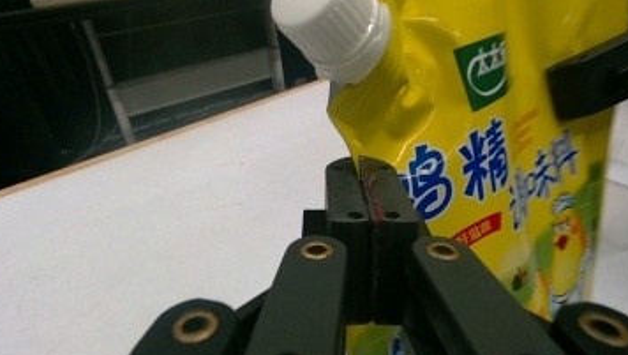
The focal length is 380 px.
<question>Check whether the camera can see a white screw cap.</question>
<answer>Yes</answer>
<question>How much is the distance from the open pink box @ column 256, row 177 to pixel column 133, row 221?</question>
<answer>No open pink box in view, so I can't say.</answer>
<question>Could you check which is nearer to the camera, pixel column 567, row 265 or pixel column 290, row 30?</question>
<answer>Pixel column 290, row 30</answer>
